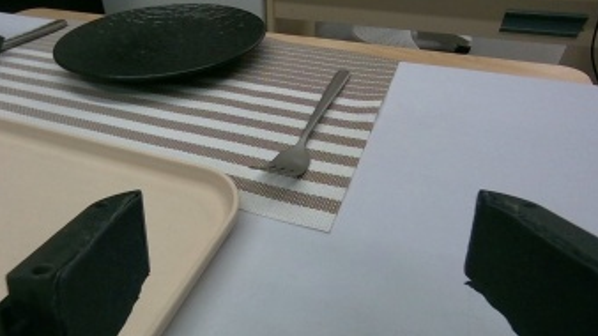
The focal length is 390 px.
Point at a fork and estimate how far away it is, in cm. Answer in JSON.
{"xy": [289, 165], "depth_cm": 24.8}
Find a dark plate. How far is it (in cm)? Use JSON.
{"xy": [167, 41], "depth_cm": 41.0}
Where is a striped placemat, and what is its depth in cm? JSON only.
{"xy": [218, 119], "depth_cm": 29.8}
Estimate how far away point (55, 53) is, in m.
0.352
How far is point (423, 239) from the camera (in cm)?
19.9
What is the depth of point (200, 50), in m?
0.386
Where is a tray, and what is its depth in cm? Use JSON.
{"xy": [0, 177], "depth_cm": 24.5}
